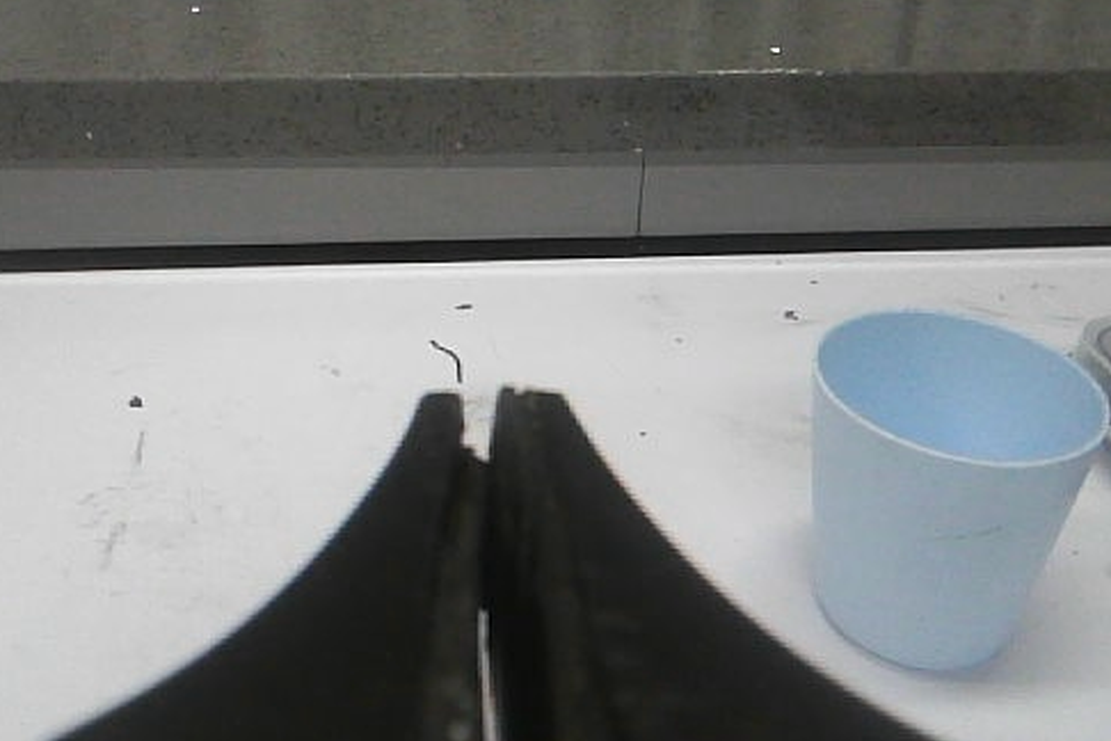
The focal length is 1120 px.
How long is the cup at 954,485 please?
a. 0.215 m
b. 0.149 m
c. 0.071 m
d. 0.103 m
d. 0.103 m
